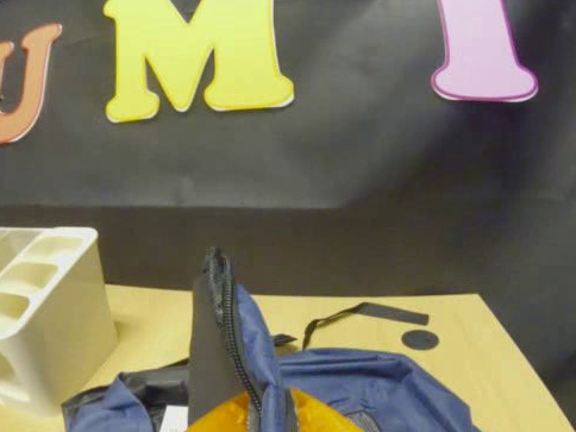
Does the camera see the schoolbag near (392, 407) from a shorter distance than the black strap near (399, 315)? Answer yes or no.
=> yes
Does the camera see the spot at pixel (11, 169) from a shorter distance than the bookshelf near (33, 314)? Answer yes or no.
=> no
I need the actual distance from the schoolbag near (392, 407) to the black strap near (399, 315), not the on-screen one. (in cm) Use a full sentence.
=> distance from the schoolbag near (392, 407) to the black strap near (399, 315) is roughly 25.0 centimeters
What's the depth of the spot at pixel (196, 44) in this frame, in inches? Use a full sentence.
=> Measured from the camera, the spot at pixel (196, 44) is 23.7 inches away.
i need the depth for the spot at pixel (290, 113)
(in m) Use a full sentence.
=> Looking through the camera, the spot at pixel (290, 113) is about 0.587 meters away.
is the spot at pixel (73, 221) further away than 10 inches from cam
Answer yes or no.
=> yes
